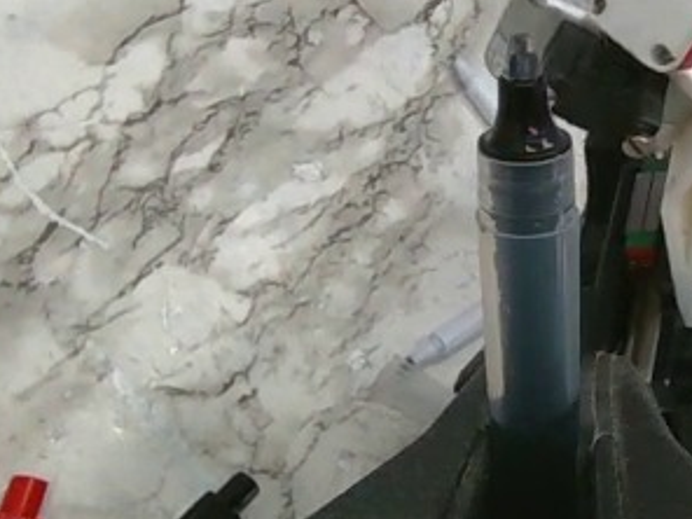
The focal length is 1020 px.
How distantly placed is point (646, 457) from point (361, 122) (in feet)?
0.95

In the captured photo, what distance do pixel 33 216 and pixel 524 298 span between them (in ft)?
0.81

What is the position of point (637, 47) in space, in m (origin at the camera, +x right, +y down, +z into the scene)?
(0.047, -0.035, 0.161)

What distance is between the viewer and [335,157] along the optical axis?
36.6cm

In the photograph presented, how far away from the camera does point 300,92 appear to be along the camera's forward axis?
14.65 inches

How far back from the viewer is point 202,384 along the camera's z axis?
1.042 ft

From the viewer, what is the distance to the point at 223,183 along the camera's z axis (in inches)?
13.65

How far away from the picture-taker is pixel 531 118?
0.09 meters

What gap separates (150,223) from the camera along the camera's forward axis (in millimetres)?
332

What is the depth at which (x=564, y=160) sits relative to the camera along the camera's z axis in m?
0.09

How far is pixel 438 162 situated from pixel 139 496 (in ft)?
0.52

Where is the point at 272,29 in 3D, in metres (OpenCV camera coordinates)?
(-0.024, -0.082, 0.378)

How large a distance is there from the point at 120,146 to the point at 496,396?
25.4cm

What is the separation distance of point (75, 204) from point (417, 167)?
4.62 inches

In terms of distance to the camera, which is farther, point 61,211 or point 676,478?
point 61,211

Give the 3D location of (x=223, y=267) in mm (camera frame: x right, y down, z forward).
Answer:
(-36, 3, 335)

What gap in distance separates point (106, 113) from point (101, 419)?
0.320ft

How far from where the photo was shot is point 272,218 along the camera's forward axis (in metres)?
0.35

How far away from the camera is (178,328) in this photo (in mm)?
322
